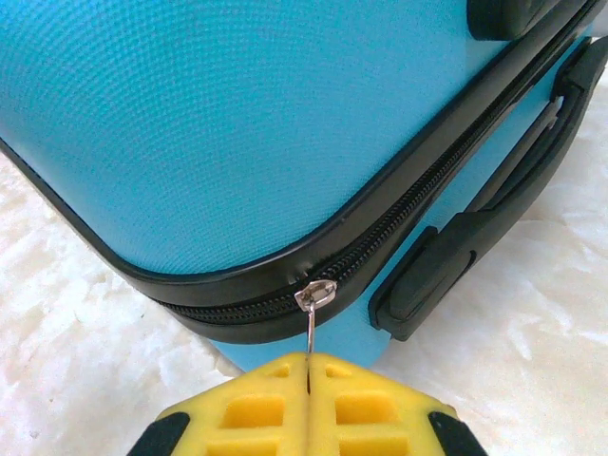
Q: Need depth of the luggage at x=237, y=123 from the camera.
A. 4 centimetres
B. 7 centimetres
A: B
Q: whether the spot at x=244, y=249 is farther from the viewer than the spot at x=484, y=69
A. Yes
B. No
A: B
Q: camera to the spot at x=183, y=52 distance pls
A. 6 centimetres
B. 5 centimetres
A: A
